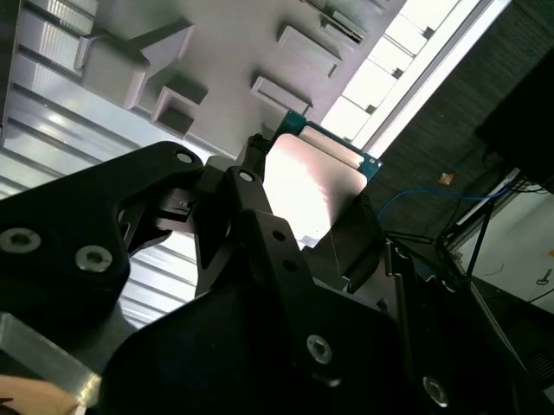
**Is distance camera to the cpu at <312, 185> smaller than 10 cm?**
No.

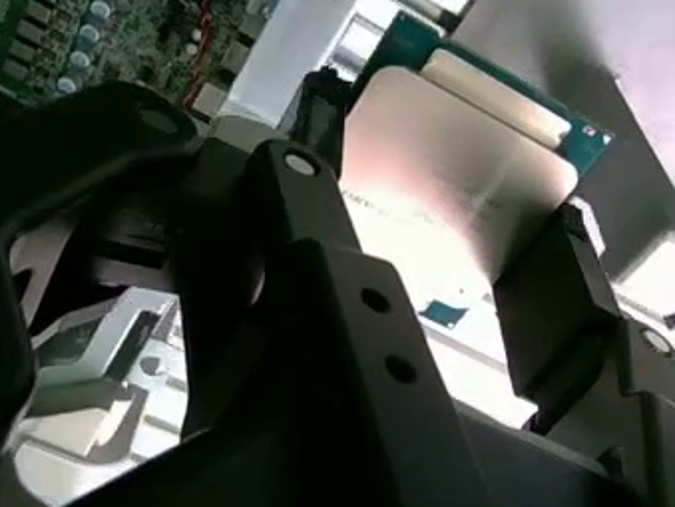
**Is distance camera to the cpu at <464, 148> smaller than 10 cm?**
No.

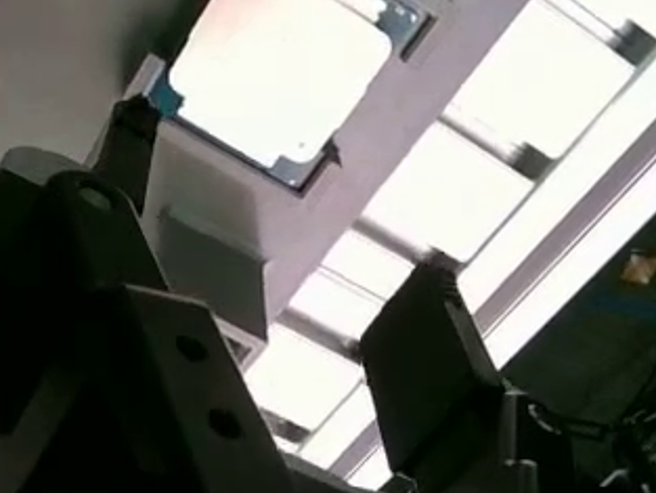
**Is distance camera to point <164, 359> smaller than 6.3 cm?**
No.

